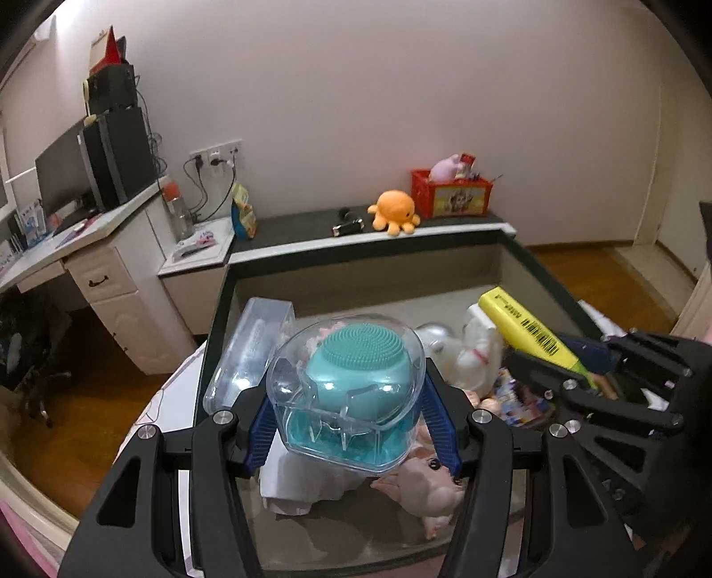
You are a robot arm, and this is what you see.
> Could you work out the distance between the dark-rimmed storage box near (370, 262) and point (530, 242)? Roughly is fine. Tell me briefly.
Looks like 1.76 m.
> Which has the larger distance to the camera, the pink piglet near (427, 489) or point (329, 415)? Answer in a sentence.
The pink piglet near (427, 489) is further.
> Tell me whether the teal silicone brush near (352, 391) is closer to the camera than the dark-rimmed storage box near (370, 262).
Yes
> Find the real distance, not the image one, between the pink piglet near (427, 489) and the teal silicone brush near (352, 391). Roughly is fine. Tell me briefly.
Best guess: 0.07 m.
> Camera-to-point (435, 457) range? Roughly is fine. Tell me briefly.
Depth: 0.12 m.
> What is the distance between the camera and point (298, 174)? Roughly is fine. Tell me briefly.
Close to 1.10 m.
